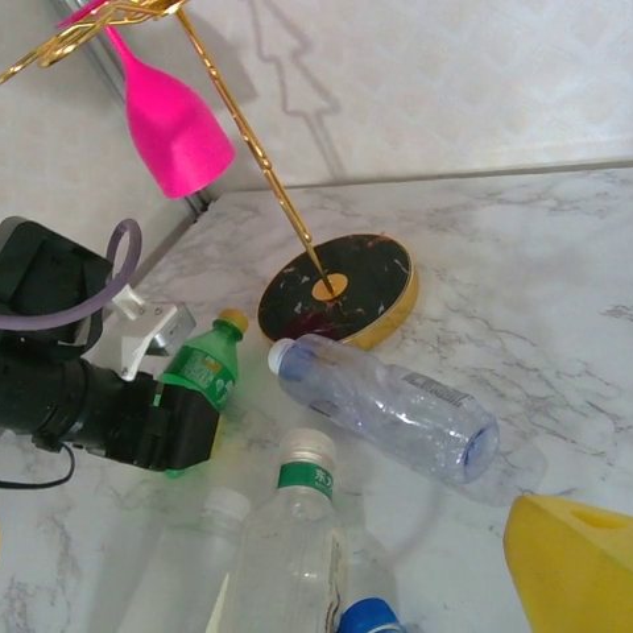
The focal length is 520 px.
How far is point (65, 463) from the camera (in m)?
0.524
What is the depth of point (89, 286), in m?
0.312
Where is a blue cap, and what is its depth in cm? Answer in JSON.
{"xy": [372, 613], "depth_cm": 26.2}
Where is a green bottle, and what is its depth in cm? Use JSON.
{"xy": [205, 365], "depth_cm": 41.6}
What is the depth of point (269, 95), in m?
0.618
